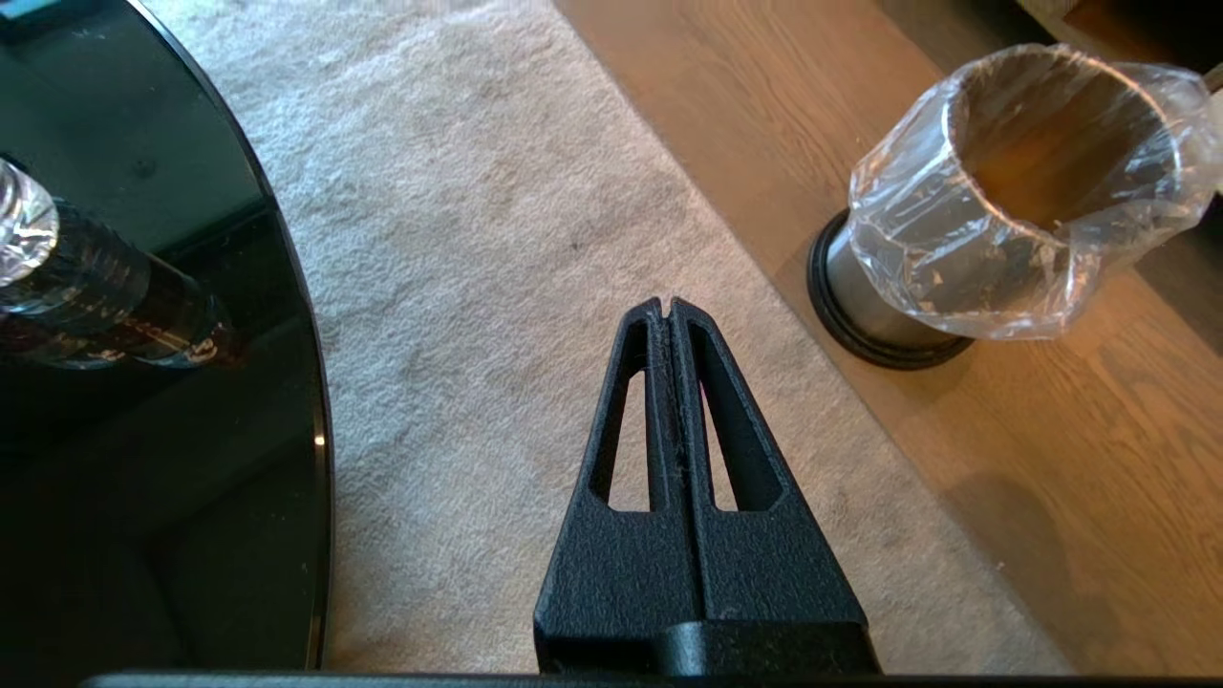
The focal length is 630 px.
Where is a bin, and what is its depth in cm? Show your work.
Location: (956, 258)
Edge pixels: (924, 95), (1090, 295)
Size in pixels = √((1090 - 924)² + (295 - 95)²) = 260 px
Physical size ≈ 22.1 cm
Depth = focal length × physical size / size in pixels = 630 × 22.1 / 260 = 53.5 cm
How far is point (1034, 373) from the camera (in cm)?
78.8
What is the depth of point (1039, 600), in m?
0.71
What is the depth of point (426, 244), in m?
0.81
